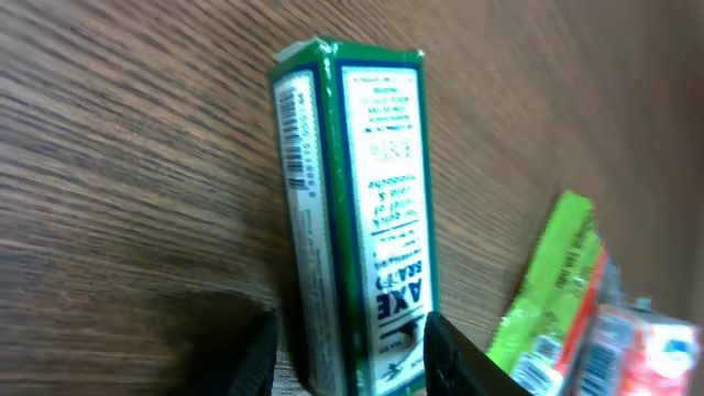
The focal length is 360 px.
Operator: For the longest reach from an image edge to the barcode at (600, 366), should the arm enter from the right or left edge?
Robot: left
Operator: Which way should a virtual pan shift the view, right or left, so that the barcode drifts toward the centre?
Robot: right
